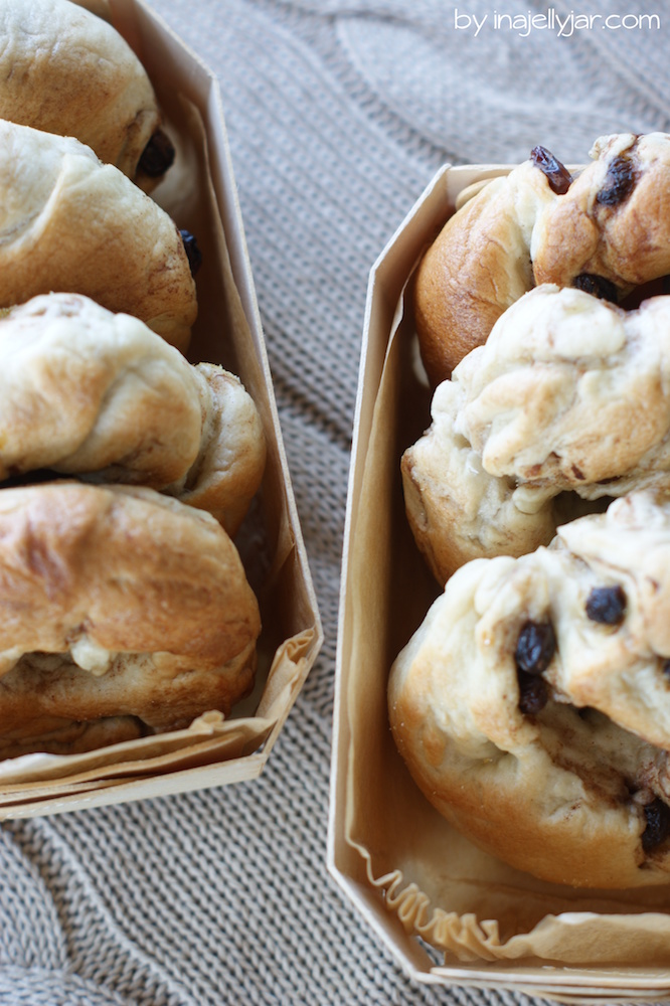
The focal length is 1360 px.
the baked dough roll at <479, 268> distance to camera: 31.8 cm
